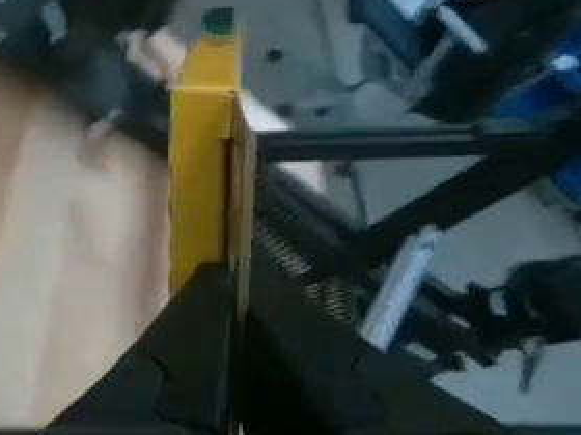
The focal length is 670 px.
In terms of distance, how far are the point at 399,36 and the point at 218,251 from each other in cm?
292.8

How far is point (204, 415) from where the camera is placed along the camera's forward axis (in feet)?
0.20

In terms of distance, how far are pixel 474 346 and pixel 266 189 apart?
385 millimetres

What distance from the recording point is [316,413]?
0.07 metres

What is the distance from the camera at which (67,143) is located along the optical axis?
0.48 metres

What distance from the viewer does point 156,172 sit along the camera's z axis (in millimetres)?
555

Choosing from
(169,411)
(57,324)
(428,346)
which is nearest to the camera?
(169,411)

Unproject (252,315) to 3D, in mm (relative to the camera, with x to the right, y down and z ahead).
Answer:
(-5, 12, 86)

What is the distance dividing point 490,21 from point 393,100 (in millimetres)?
481

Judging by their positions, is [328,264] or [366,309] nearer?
[328,264]

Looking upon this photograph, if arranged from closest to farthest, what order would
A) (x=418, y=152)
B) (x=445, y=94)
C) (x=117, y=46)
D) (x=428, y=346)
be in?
1. (x=117, y=46)
2. (x=418, y=152)
3. (x=428, y=346)
4. (x=445, y=94)

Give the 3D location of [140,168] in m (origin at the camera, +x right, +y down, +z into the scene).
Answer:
(-0.124, -0.040, 0.540)

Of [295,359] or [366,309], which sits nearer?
[295,359]

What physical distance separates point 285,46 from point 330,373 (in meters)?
3.39

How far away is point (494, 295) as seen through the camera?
85.4 cm

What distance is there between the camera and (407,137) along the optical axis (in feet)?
1.92

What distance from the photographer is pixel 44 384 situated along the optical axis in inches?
14.56

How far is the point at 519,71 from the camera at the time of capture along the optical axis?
2703 mm

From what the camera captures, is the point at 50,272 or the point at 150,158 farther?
the point at 150,158

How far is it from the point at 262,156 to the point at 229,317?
1.649 ft

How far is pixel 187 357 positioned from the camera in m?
0.07

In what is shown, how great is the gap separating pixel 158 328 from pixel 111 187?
0.44 m

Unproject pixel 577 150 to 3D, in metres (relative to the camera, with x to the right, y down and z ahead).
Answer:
(0.233, -0.057, 0.599)
